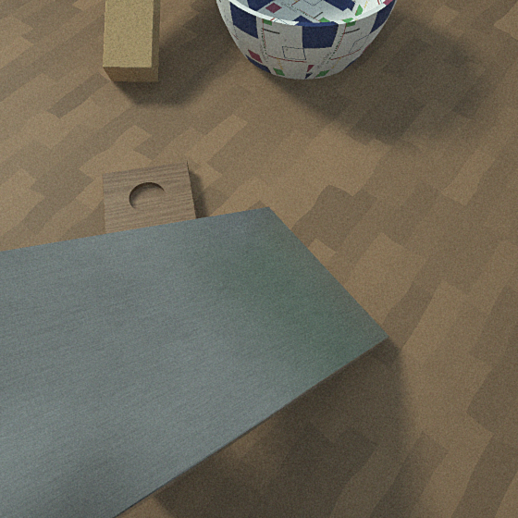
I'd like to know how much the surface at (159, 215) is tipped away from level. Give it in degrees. 0 degrees
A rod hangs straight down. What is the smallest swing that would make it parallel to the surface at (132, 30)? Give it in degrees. 67 degrees
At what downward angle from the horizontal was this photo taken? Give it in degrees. 62 degrees
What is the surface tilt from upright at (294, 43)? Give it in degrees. 11 degrees
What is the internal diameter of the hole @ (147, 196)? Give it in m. 0.03 m
